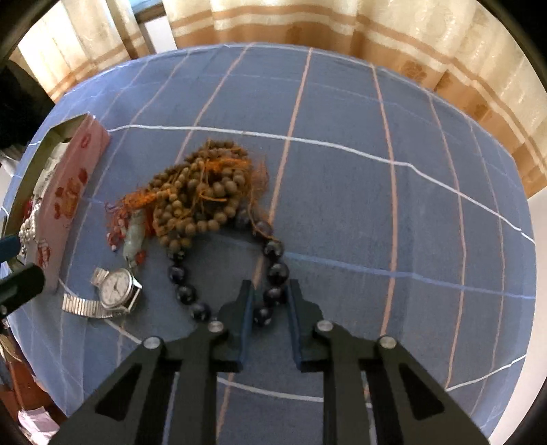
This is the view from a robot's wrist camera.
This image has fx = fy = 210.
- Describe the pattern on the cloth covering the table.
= crossing stripes
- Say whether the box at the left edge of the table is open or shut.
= open
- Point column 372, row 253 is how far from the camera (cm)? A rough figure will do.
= 13
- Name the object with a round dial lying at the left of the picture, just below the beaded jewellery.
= a wristwatch
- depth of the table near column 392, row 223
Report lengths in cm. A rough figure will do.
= 13
